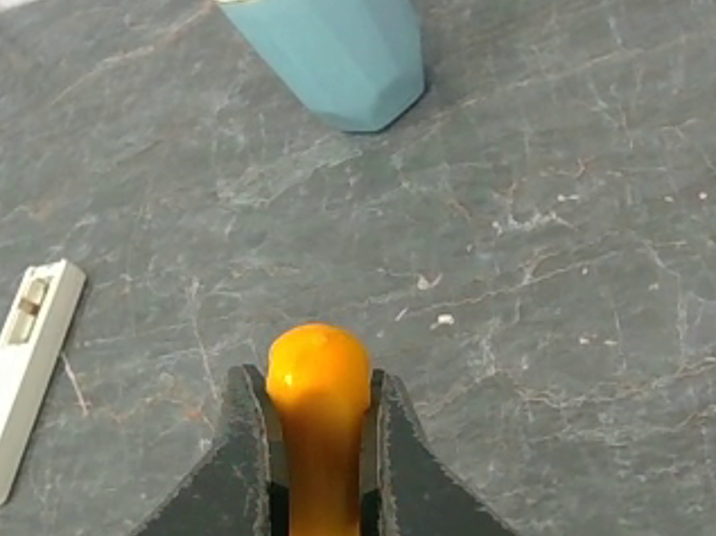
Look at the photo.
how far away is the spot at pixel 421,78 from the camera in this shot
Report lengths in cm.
46.9 centimetres
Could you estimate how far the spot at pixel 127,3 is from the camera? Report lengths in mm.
738 millimetres
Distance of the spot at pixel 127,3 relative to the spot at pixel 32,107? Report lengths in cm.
11.8 centimetres
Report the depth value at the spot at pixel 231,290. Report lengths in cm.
46.9 centimetres
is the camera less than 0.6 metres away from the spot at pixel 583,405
yes
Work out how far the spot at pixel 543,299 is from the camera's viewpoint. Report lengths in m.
0.369 metres
